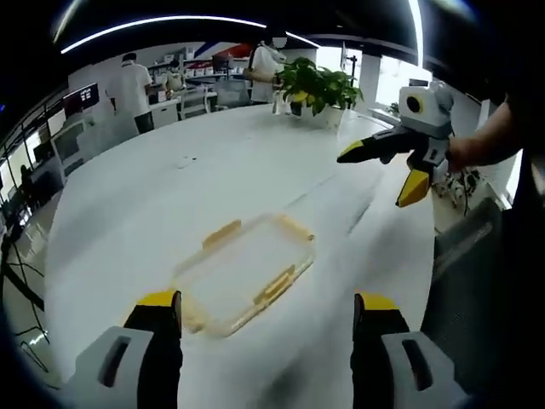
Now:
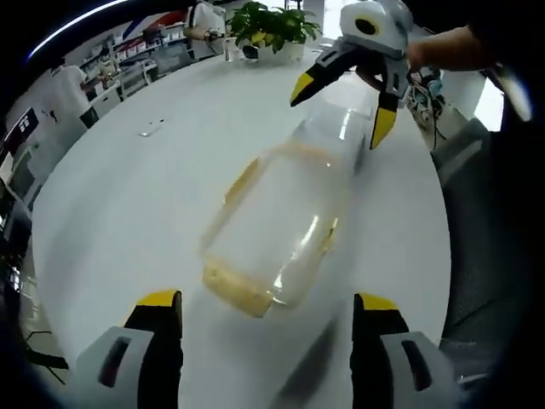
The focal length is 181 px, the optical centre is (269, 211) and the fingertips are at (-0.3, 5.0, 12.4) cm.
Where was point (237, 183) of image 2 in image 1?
[214, 235]
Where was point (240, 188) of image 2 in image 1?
[217, 240]
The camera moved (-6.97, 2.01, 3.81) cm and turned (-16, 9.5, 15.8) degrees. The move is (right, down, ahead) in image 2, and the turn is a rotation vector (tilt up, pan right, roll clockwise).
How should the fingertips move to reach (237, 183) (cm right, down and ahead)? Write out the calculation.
Same point in image 1: (214, 235)
Lens distortion: small
Without the rotation = (214, 235) rotated by (16, -9.5, -15.8) degrees = (182, 204)
Shift in x = 182 - 237 = -55 px
Pixels from centre = 182 - 269 = -87 px
Depth = (focal length · move right - pixels from centre · move ahead) / shift = (181 · (-6.97) - (-87) · 3.81) / (-55) = (-1261.57 - (-331.47)) / (-55) = -930.1 / (-55) = 16.9 cm
Right of the camera = (x - centre x) · depth / focal length = (237 - 269) · 16.9 / 181 = -3.0 cm
Down from the camera = (y - centre y) · depth / focal length = (183 - 211) · 16.9 / 181 = -2.6 cm
Offset = (right, down, depth) - fingertips = (-3.0, -2.6, 16.9) - (-0.3, 5.0, 12.4) = (-2.7, -7.6, 4.5) cm
Between the fingers? no
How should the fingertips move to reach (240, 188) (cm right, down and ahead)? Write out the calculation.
Same point in image 1: (217, 240)
Lens distortion: small
Without the rotation = (217, 240) rotated by (16, -9.5, -15.8) degrees = (187, 208)
Shift in x = 187 - 240 = -53 px
Pixels from centre = 187 - 269 = -82 px
Depth = (focal length · move right - pixels from centre · move ahead) / shift = (181 · (-6.97) - (-82) · 3.81) / (-53) = (-1261.57 - (-312.42)) / (-53) = -949.15 / (-53) = 17.9 cm
Right of the camera = (x - centre x) · depth / focal length = (240 - 269) · 17.9 / 181 = -2.9 cm
Down from the camera = (y - centre y) · depth / focal length = (188 - 211) · 17.9 / 181 = -2.3 cm
Offset = (right, down, depth) - fingertips = (-2.9, -2.3, 17.9) - (-0.3, 5.0, 12.4) = (-2.6, -7.3, 5.5) cm
Between the fingers? no
